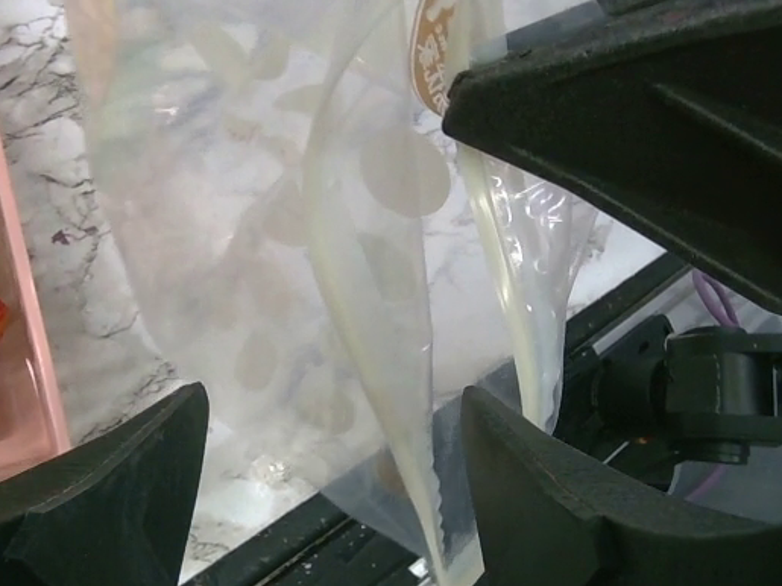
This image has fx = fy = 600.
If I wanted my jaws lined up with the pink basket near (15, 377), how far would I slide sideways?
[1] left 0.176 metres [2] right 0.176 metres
[1]
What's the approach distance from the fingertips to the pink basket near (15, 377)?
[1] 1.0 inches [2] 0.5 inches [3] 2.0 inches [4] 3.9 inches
[4]
